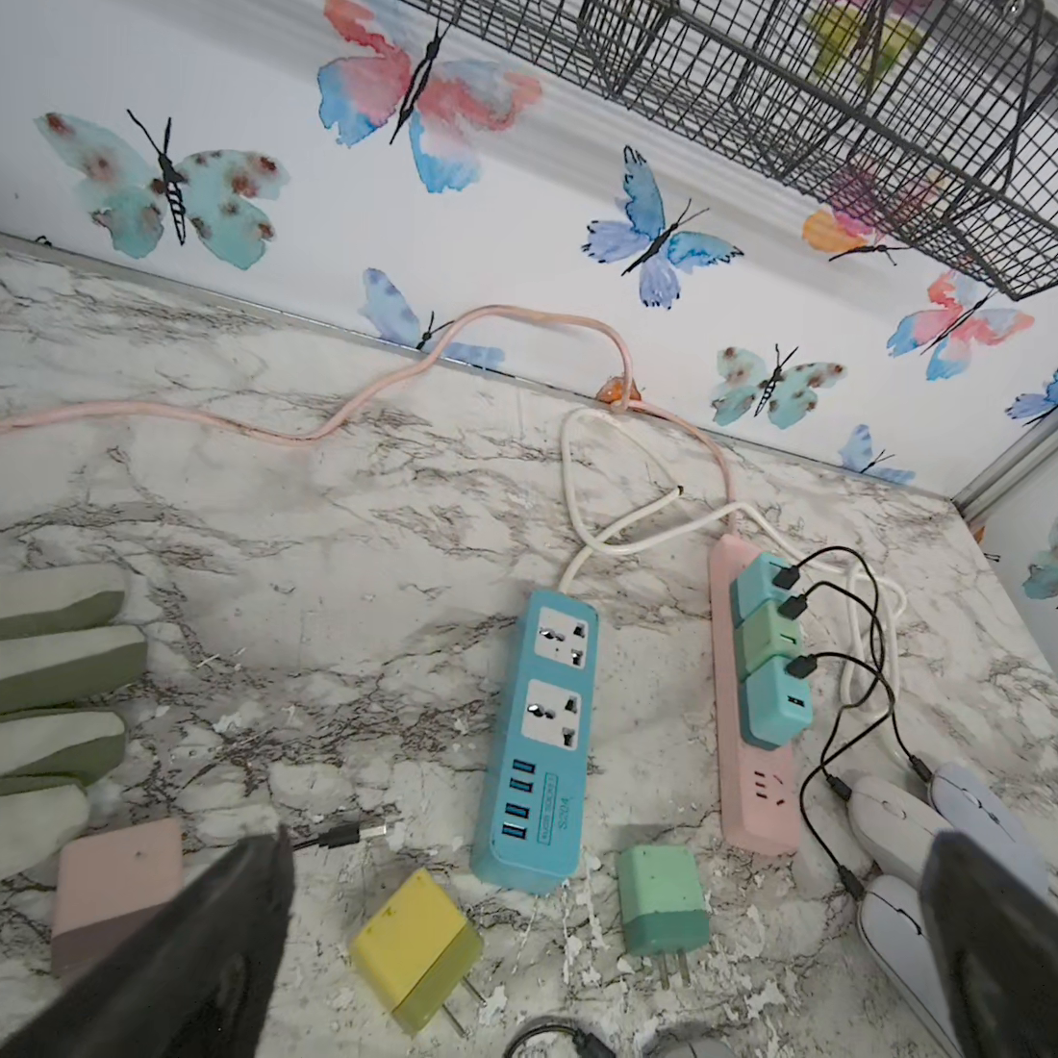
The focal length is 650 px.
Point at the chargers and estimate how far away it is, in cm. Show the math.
Pixel: (415, 949)
Edges: (376, 914), (454, 987)
Apparent span = √((454 - 376)² + (987 - 914)²) = 107 px
Actual span ≈ 4.5 cm
Depth = focal length · actual span / apparent span = 650 · 4.5 / 107 = 27.3 cm
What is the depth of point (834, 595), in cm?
60.5
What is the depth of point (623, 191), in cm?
52.3
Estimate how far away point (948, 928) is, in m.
0.087
